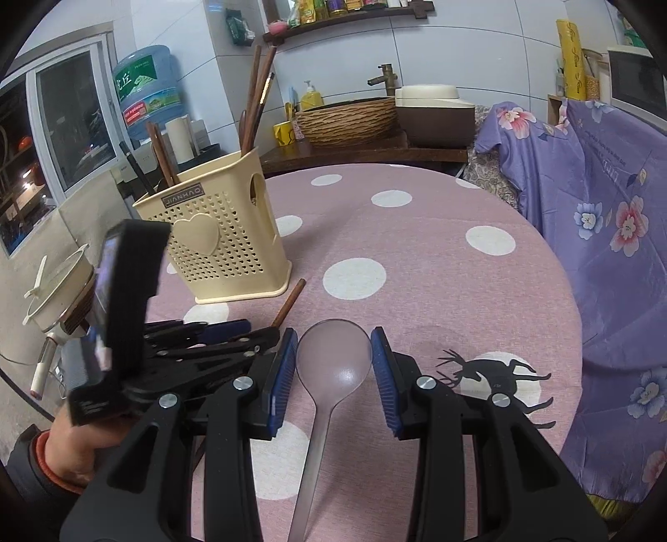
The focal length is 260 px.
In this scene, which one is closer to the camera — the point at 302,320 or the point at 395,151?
the point at 302,320

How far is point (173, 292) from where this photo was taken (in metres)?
0.33

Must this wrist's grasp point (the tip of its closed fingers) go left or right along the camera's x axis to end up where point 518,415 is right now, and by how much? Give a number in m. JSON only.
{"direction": "right", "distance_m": 0.054}

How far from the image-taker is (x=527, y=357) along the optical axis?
6.38 inches

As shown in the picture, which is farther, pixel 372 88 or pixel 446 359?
pixel 372 88

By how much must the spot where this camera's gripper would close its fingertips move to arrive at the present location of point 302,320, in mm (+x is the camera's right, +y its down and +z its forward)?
(-33, 15, 121)

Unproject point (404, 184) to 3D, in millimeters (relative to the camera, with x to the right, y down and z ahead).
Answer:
(135, -163, 461)

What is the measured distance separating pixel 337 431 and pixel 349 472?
34 millimetres

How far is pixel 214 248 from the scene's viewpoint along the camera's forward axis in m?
0.24

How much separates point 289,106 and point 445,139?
2.606 ft

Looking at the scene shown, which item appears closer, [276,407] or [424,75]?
[276,407]

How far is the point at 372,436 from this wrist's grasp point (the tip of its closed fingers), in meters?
0.09

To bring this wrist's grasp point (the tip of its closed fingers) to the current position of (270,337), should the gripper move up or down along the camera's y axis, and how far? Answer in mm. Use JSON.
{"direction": "down", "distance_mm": 21}

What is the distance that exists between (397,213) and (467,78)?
0.94m

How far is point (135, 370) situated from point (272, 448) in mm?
115

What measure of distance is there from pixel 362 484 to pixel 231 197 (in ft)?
0.81

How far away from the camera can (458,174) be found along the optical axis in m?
0.66

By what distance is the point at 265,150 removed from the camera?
1004mm

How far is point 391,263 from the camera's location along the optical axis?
0.957ft

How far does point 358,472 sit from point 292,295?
189mm

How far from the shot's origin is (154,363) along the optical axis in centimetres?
11.2

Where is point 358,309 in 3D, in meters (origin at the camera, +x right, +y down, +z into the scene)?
(0.024, 0.040, 0.248)

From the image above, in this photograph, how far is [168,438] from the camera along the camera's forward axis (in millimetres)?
45

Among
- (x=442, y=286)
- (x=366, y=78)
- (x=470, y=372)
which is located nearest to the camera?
(x=470, y=372)

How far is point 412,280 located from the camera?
26.4 cm

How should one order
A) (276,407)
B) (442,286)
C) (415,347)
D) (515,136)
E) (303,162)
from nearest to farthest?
(276,407) < (415,347) < (442,286) < (515,136) < (303,162)

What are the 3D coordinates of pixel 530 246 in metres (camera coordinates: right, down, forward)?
(0.258, -0.030, 0.262)
